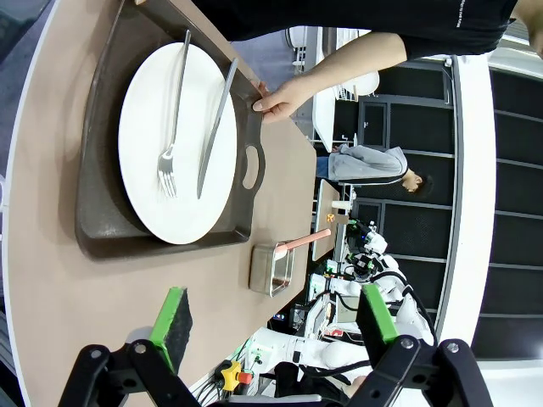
Out of the spot at (50, 30) and the spot at (489, 59), the one further from the camera is the spot at (489, 59).
Out of the spot at (445, 326) and the spot at (299, 174), the one further from the camera is the spot at (445, 326).
The vector from the spot at (445, 295) to the spot at (450, 75) has a length of 331 cm.
The spot at (445, 295) has a depth from the camera of 370 cm.
The 3D distance between the spot at (478, 337) and the spot at (489, 59) comes to 405 cm.
The vector from the spot at (299, 174) to the spot at (445, 326) has a length of 390 cm.
From the viewpoint of this photo, the spot at (478, 337) is 342 cm away.
The spot at (450, 75) has a depth from the camera of 393 cm.
